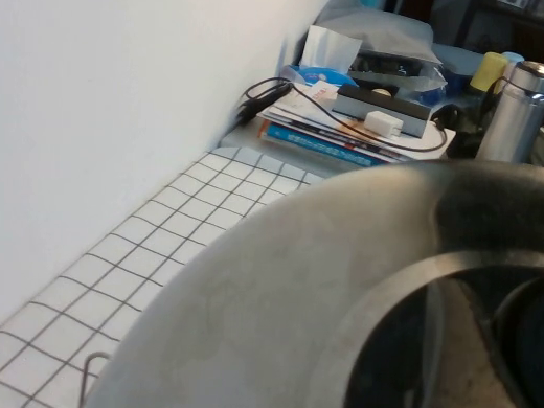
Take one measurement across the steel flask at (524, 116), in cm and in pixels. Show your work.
Actual span ≈ 10.9 cm
Endpoints: (495, 106), (541, 122)
Span in the image = √((541 − 495)² + (122 − 106)²) = 49 px
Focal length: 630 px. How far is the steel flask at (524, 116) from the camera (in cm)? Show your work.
Depth = focal length × actual span / span in the image = 630 × 10.9 / 49 = 140.1 cm
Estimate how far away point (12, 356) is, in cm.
61.4
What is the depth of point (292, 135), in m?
1.318
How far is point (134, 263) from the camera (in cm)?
79.7
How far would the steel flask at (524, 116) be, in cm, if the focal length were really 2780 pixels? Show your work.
Depth = focal length × actual span / span in the image = 2780 × 10.9 / 49 = 618.4 cm
